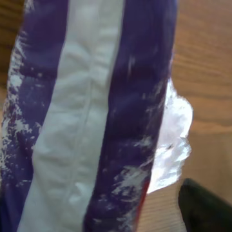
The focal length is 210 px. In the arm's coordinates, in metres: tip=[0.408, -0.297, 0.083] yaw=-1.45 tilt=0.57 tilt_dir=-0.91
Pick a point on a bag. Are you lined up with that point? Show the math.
Bag: at (91, 109)
Spot straight below the gripper: (46, 140)
Error right in the image ≈ -0.011 m, after correcting for the viewing angle (in raw pixels, the point is right of the landing spot)
Error up in the image ≈ 0.041 m
Image right, in the arm's axes = (cos(yaw), sin(yaw)) = (cos(-1.45), sin(-1.45)) = (0.121, -0.993)
Image up, in the arm's axes = (-sin(yaw), cos(yaw)) = (0.993, 0.121)
Move = error right × image right + error up × image up = -0.011 × (0.121, -0.993) + 0.041 × (0.993, 0.121) = (0.039, 0.016) m
Target = tip + move = (0.408, -0.297) + (0.039, 0.016) = (0.447, -0.281) m
Length of the move = √(0.039² + 0.016²) = 0.042 m
Lined up (within 0.02 m)? 0.042 ≥ 0.02, so no
